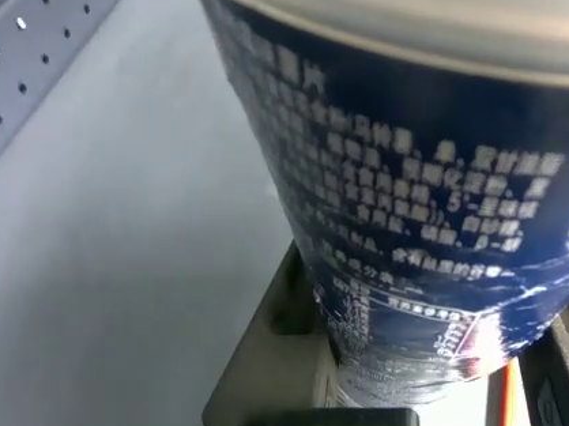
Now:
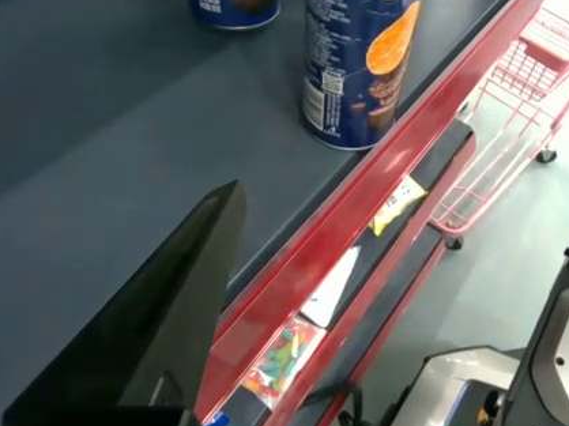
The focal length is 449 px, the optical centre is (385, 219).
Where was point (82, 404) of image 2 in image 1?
on the gripper
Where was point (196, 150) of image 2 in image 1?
out of view
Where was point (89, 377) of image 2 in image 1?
on the gripper
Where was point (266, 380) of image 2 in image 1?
out of view
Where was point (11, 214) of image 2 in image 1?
out of view
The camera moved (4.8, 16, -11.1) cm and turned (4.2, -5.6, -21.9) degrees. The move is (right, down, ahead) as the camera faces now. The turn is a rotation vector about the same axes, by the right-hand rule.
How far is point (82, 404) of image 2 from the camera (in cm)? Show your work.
Same point in image 1: it moves with the camera, so can't triangulate
Estimated depth ≈ 6.7 cm
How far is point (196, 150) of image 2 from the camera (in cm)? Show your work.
Same point in image 1: out of view, so can't triangulate
Estimated depth ≈ 28.8 cm
